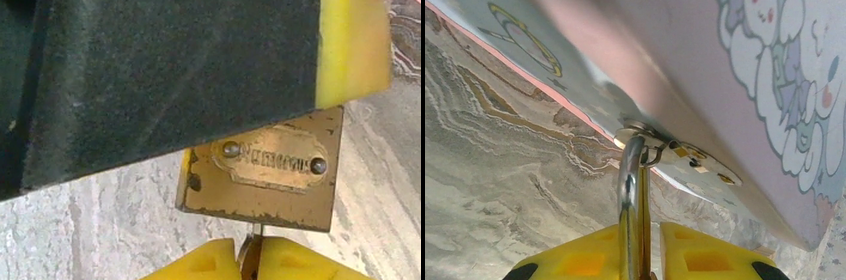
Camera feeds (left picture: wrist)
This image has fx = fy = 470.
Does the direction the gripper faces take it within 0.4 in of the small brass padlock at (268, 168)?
no
